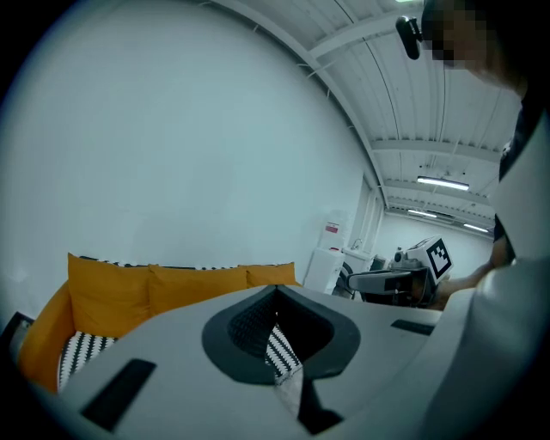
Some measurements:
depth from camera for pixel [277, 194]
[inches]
41 in.
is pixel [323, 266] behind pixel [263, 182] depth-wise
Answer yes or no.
Yes.
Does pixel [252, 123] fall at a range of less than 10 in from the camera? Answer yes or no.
No.
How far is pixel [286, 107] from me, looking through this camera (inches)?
36 in.
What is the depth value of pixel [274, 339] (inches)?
24 in.
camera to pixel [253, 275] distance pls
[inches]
31 in.
